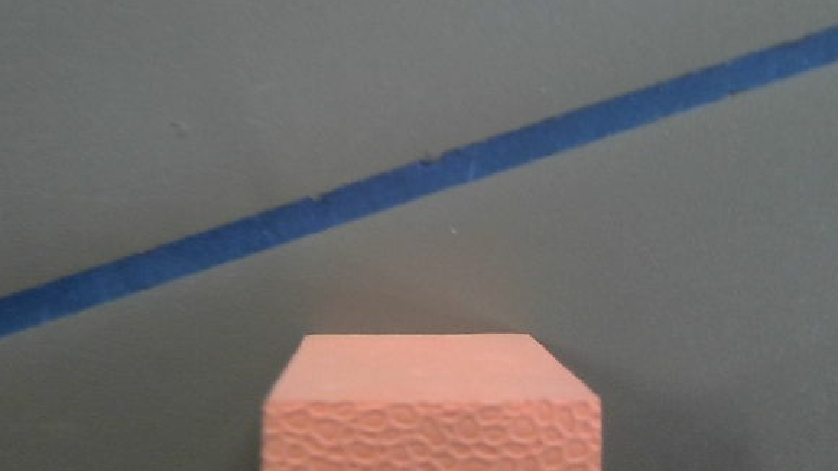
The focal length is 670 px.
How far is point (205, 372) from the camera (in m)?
0.176
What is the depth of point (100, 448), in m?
0.174
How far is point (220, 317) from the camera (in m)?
0.177
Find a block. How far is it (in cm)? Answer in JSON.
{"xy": [471, 426], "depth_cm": 11.8}
